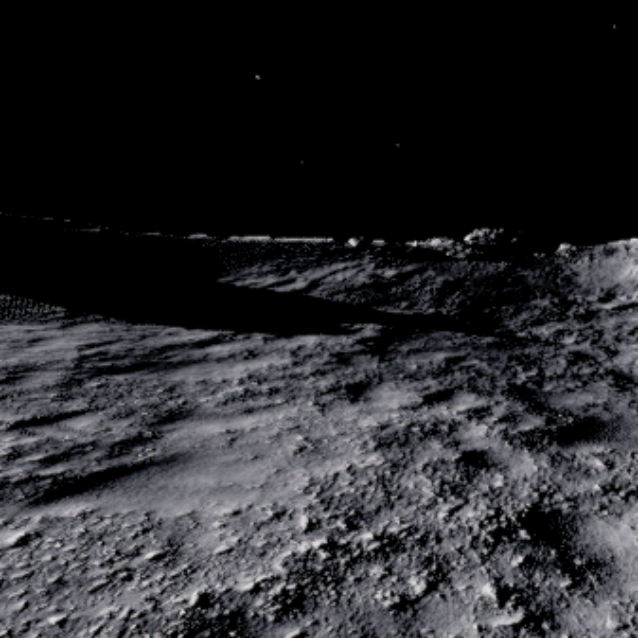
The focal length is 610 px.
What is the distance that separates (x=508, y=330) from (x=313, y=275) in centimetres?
681

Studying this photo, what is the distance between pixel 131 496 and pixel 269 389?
10.8 feet

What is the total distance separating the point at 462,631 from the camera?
2614 mm

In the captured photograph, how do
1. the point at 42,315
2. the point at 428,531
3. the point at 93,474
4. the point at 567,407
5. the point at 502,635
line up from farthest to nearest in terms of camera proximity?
the point at 42,315, the point at 567,407, the point at 93,474, the point at 428,531, the point at 502,635

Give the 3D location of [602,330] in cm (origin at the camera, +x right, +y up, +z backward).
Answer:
(567, -25, -1127)

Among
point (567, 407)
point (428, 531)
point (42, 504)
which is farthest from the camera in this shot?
point (567, 407)

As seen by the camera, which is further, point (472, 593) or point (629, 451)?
point (629, 451)

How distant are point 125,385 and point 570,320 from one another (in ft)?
29.1

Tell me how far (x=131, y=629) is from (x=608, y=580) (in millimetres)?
2288

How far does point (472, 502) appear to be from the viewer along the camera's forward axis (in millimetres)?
4039

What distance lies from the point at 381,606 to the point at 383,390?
15.6 ft

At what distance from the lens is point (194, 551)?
139 inches

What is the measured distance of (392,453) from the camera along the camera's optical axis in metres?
5.14

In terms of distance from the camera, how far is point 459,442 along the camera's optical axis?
5412 millimetres

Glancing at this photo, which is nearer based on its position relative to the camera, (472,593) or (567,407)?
(472,593)

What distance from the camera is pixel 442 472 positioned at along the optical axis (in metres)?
4.65

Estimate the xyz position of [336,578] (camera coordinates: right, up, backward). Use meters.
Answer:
(0.11, -1.33, -3.15)

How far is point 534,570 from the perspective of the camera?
309cm

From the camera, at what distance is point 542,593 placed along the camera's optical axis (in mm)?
2865

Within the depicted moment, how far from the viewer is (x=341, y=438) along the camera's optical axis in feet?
18.4

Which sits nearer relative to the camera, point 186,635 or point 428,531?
point 186,635

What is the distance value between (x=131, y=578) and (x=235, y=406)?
359 centimetres

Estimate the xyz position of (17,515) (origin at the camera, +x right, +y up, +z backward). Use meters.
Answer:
(-1.80, -1.22, -4.14)
